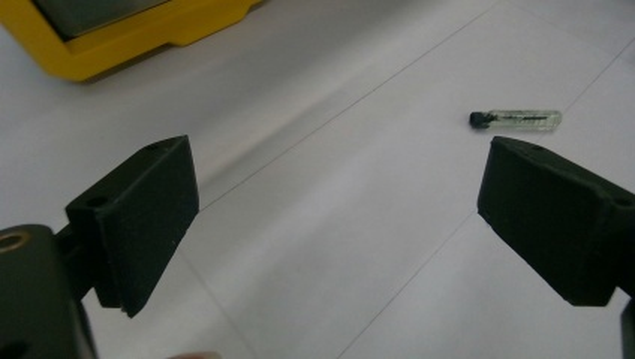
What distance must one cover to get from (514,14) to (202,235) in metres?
0.282

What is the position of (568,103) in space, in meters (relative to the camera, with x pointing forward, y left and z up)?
(0.209, -0.163, 0.049)

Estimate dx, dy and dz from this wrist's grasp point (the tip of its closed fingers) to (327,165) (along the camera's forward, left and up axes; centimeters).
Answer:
(7.2, -0.1, 0.3)

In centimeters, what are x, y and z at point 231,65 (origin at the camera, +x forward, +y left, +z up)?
(21.8, 5.8, 7.7)

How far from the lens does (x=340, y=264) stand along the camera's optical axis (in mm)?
152

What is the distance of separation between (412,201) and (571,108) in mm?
132

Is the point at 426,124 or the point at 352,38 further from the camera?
the point at 352,38

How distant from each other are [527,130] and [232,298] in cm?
19.2

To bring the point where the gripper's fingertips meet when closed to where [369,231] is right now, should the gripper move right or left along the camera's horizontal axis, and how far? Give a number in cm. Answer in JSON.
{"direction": "right", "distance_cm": 2.1}

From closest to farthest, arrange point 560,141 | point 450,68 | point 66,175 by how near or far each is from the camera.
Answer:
1. point 66,175
2. point 560,141
3. point 450,68

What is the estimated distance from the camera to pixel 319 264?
0.499ft

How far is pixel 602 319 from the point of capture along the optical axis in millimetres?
144

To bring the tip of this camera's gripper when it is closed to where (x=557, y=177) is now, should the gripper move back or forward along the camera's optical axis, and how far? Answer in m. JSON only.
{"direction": "back", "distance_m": 0.038}

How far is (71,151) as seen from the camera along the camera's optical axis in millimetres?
180

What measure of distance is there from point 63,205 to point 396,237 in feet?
0.553

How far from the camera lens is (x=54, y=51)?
0.177 metres

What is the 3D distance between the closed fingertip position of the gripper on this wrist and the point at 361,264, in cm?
6.5

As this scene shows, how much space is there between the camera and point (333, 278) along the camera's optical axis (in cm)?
14.9

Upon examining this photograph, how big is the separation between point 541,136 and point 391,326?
14.7 centimetres

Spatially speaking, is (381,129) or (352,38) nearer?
(381,129)

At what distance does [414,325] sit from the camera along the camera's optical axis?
14.0 cm

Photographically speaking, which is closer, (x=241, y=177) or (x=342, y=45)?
(x=241, y=177)

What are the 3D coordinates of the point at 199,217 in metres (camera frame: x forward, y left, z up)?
(0.162, 0.059, -0.019)

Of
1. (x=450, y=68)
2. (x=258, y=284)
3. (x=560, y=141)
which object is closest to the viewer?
(x=258, y=284)

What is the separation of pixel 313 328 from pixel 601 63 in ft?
0.874

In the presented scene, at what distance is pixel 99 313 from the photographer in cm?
13.8

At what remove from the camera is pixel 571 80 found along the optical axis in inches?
8.67
